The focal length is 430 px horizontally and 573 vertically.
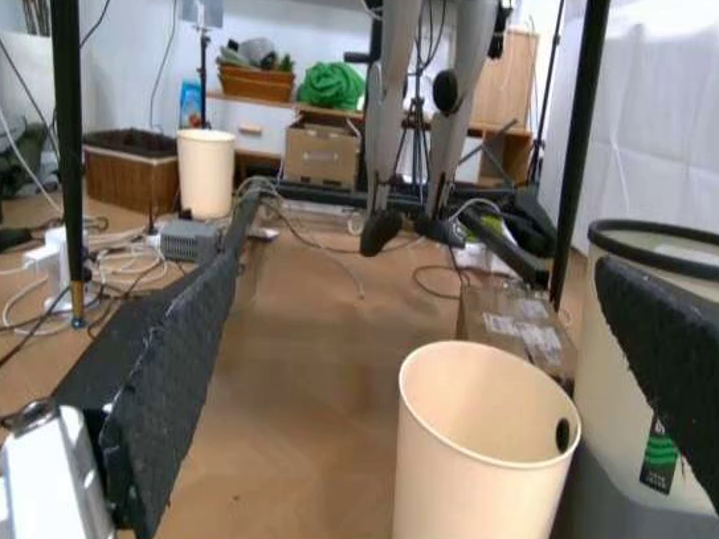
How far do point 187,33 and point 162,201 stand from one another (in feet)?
3.043

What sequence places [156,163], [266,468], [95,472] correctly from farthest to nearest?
[156,163] → [266,468] → [95,472]

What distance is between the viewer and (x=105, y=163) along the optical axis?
1.863m

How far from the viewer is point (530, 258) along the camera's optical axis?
1.440 metres

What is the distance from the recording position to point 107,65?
94.91 inches

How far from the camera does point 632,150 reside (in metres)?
1.596

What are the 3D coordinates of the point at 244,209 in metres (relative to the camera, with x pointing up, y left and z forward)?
(0.159, 0.402, 1.516)

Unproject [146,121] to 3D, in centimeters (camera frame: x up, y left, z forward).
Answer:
(64.4, 122.8, 248.9)

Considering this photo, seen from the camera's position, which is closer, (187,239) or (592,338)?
(592,338)

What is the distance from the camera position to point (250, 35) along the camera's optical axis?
243.4cm

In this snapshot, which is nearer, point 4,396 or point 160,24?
point 4,396

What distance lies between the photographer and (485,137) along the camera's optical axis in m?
2.417

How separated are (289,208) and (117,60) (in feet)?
4.030

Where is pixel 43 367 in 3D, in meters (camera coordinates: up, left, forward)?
(-0.158, 0.684, 0.942)

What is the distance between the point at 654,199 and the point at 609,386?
130.2cm

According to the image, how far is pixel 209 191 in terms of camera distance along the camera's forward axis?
6.052 feet

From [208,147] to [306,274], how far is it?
25.34 inches

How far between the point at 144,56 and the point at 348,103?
118.0cm

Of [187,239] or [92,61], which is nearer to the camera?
[187,239]

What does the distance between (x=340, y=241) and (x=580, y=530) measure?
1.446m

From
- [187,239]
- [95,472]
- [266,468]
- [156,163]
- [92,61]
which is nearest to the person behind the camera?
[95,472]

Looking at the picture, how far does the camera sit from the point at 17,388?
2.890ft

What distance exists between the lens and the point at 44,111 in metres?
2.013
